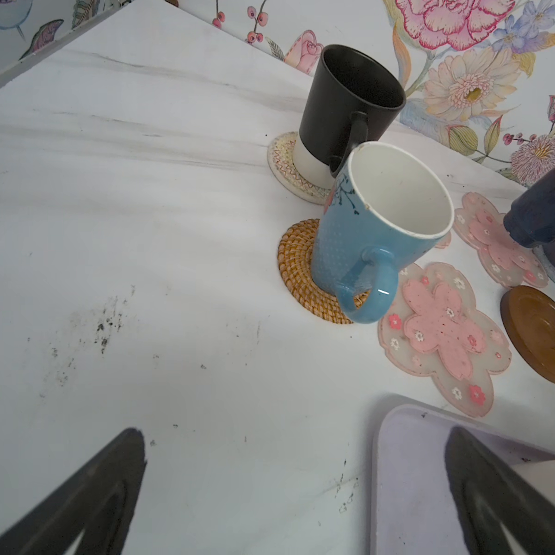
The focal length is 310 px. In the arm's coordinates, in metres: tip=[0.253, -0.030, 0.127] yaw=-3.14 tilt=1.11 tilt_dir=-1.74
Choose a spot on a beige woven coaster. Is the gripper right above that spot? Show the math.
Beige woven coaster: pixel (298, 239)
Going straight down, the gripper lands at: (226, 477)
Error right in the picture: about 0.045 m
Error up in the picture: about 0.182 m
Picture right, in the arm's axes = (cos(yaw), sin(yaw)) = (cos(-3.14), sin(-3.14)) = (-1.000, -0.002)
Picture up, in the arm's axes = (-sin(yaw), cos(yaw)) = (0.002, -1.000)
Move = error right * picture right + error up * picture up = 0.045 * (-1.000, -0.002) + 0.182 * (0.002, -1.000) = (-0.045, -0.182) m
Target = tip + move = (0.253, -0.030) + (-0.045, -0.182) = (0.208, -0.212) m
Length of the move = sqrt((-0.045)^2 + (-0.182)^2) = 0.187 m
Lined up (within 0.02 m)? 0.187 >= 0.02, so no
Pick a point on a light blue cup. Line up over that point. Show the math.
Light blue cup: pixel (372, 216)
Going straight down, the gripper lands at: (226, 477)
Error right in the picture: about 0.055 m
Error up in the picture: about 0.120 m
Picture right, in the arm's axes = (cos(yaw), sin(yaw)) = (cos(-3.14), sin(-3.14)) = (-1.000, -0.002)
Picture up, in the arm's axes = (-sin(yaw), cos(yaw)) = (0.002, -1.000)
Move = error right * picture right + error up * picture up = 0.055 * (-1.000, -0.002) + 0.120 * (0.002, -1.000) = (-0.055, -0.120) m
Target = tip + move = (0.253, -0.030) + (-0.055, -0.120) = (0.198, -0.150) m
Length of the move = sqrt((-0.055)^2 + (-0.120)^2) = 0.132 m
Already lined up (within 0.02 m)? 0.132 >= 0.02, so no
